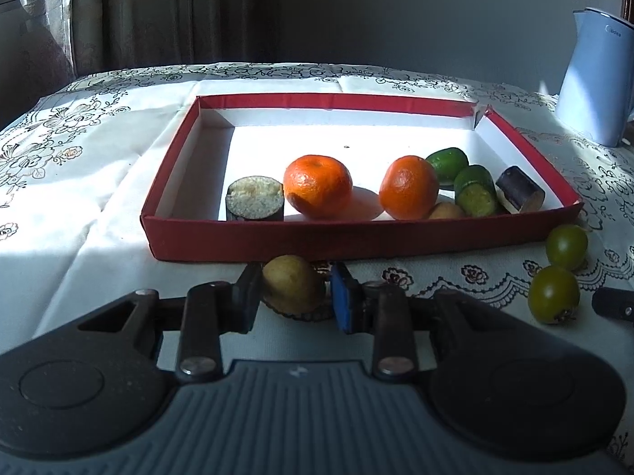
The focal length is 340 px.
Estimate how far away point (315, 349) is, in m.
0.148
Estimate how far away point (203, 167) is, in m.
0.269
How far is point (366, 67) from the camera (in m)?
0.576
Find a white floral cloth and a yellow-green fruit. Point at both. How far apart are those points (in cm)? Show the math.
White floral cloth: at (47, 240), depth ≈ 18.9 cm
Yellow-green fruit: at (293, 285), depth ≈ 13.6 cm
Difference in the image plane ≈ 17.6 cm
Depth difference = 18.9 − 13.6 = 5.3 cm
Distance = √(difference in the image plane² + depth difference²) = √(17.6² + 5.3²) = 18.4 cm
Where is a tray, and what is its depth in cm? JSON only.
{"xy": [227, 138], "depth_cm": 31.3}
